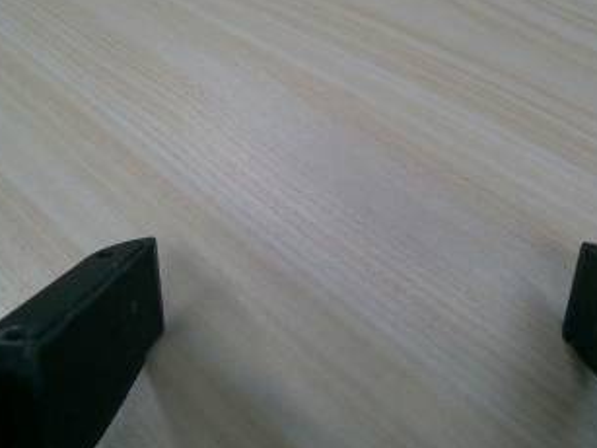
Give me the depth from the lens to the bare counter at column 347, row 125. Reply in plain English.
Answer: The z-distance from the camera to the bare counter at column 347, row 125 is 12.2 cm.
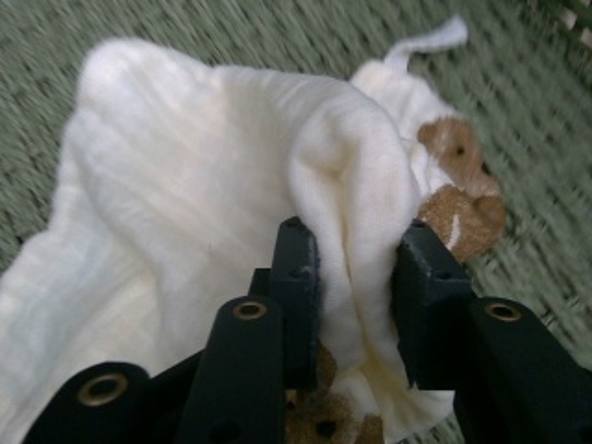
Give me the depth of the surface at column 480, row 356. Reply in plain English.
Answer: The z-distance from the camera to the surface at column 480, row 356 is 6.3 cm.
